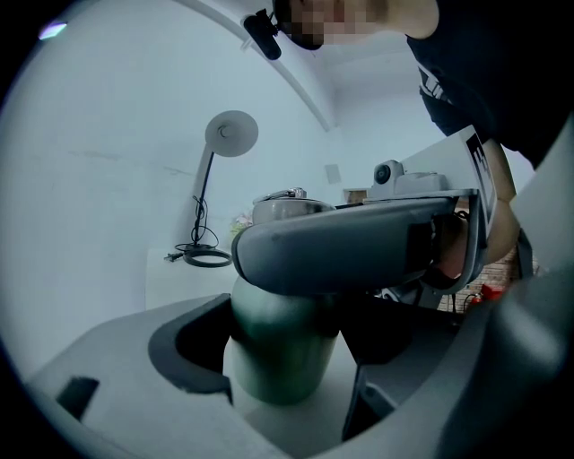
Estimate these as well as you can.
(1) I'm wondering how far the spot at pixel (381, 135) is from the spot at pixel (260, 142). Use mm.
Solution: about 1295mm
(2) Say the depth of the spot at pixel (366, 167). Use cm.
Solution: about 119.6cm
